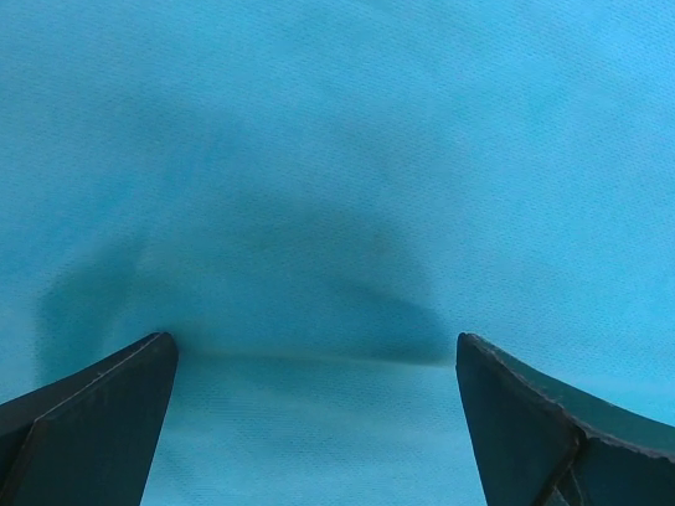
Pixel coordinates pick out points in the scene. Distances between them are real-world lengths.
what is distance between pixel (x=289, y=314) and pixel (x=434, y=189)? 6.1 centimeters
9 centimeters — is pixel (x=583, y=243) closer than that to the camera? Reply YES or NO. NO
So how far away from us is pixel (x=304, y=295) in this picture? 15.4 centimeters
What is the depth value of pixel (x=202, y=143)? 13.6 centimeters
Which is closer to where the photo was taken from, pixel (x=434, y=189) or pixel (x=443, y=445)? pixel (x=434, y=189)
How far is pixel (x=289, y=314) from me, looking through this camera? 15.5 centimeters
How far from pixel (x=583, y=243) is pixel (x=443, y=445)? 9.0 centimeters
